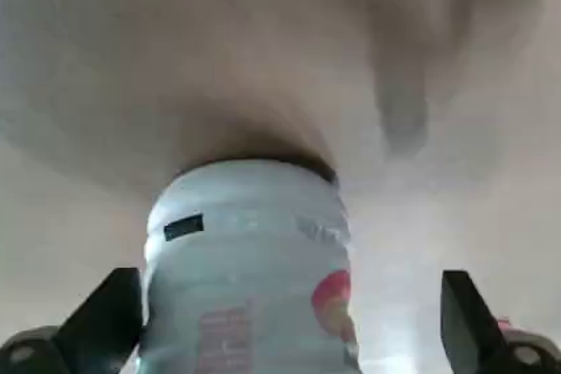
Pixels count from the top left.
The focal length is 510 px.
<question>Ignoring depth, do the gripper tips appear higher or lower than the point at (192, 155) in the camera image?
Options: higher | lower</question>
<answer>lower</answer>
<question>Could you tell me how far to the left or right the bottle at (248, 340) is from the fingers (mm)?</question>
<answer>Left 8 mm</answer>
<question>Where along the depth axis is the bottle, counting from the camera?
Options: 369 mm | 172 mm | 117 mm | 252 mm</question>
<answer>117 mm</answer>
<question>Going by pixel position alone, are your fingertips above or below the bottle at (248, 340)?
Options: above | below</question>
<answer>above</answer>
